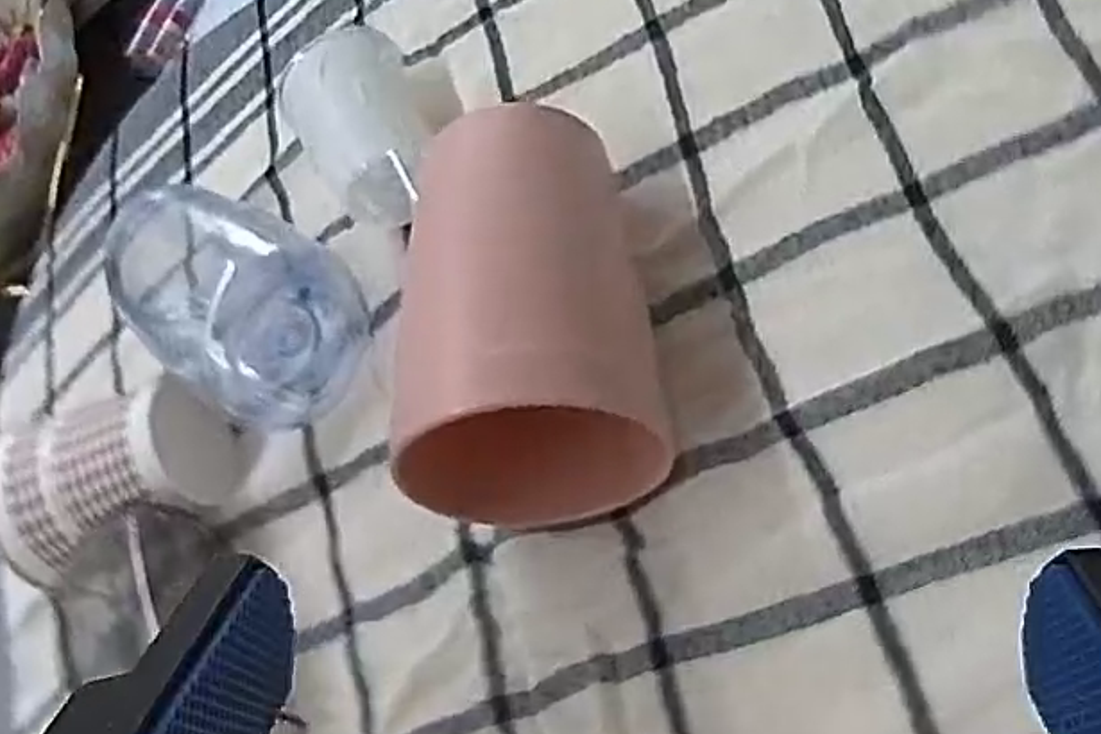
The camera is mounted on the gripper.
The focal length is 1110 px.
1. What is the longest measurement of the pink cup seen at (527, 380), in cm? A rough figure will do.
12 cm
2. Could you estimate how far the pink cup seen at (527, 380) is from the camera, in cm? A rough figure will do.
25 cm
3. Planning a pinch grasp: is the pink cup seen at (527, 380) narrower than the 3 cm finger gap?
no
